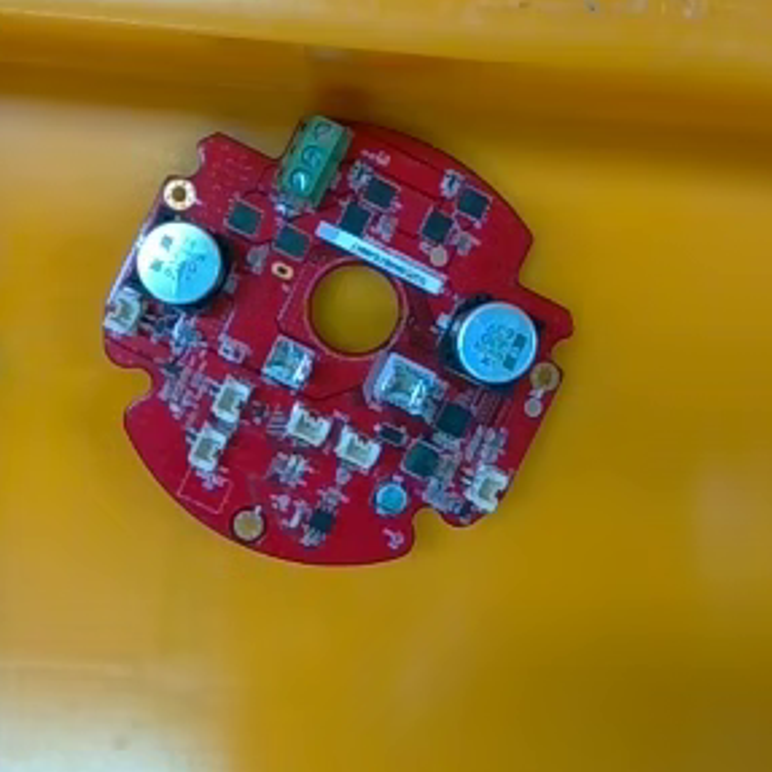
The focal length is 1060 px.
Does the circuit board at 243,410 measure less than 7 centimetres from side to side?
No
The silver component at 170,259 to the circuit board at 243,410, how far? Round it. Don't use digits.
Four centimetres
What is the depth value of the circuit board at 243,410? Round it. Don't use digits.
Twenty-two centimetres
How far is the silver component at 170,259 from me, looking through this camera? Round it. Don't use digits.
Twenty centimetres
